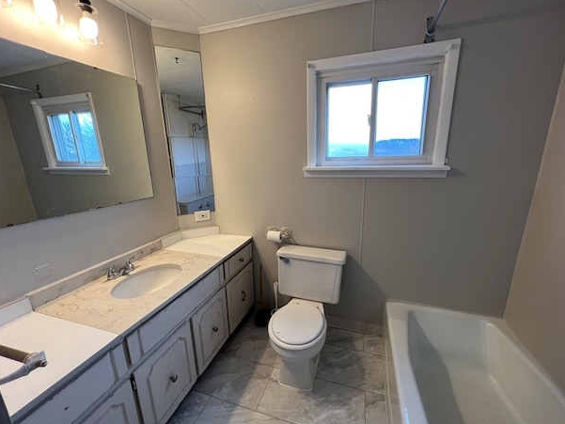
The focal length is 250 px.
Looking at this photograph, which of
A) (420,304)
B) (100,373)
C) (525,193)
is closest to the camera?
(100,373)

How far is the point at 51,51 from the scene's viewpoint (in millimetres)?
1283

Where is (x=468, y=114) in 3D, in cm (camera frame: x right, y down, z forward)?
(108, -57, 146)

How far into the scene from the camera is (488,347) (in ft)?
5.25

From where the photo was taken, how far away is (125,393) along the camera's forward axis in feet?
3.62

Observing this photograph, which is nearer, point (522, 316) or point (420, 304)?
point (522, 316)

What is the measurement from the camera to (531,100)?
4.42ft

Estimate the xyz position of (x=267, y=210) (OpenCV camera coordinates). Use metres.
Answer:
(-0.12, -0.01, 2.07)

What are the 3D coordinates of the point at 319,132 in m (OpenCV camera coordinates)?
(0.27, -0.57, 1.83)

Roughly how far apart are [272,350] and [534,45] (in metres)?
2.43

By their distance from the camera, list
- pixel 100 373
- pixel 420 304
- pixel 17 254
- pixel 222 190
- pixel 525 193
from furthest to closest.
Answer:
pixel 222 190 → pixel 420 304 → pixel 525 193 → pixel 17 254 → pixel 100 373

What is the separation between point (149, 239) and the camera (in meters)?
1.86

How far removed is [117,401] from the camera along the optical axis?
1072 mm

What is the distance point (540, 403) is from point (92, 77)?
287cm

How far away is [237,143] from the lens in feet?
6.62

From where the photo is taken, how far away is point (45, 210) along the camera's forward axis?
1.27 metres

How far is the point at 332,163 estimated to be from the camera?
1.85 m

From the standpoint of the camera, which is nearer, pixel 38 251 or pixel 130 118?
pixel 38 251

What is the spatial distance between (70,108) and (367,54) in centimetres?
170

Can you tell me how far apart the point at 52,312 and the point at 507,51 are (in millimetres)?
2636

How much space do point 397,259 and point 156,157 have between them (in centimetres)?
191

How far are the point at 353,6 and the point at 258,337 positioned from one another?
7.88ft

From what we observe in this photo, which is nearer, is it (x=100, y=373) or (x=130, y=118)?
(x=100, y=373)
